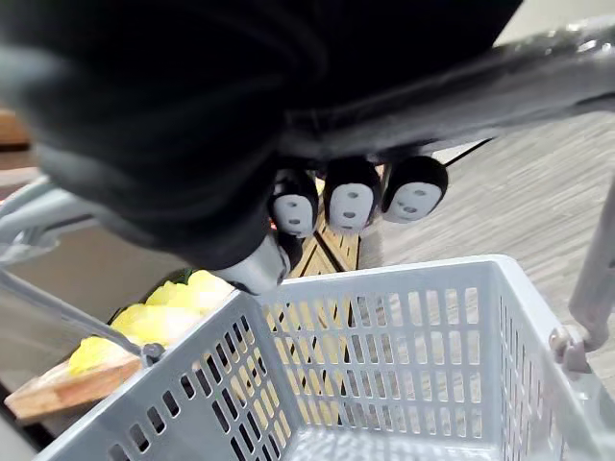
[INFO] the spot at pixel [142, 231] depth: 2.5 in
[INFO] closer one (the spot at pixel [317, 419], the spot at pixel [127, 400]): the spot at pixel [127, 400]
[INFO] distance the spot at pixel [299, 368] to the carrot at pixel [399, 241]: not found
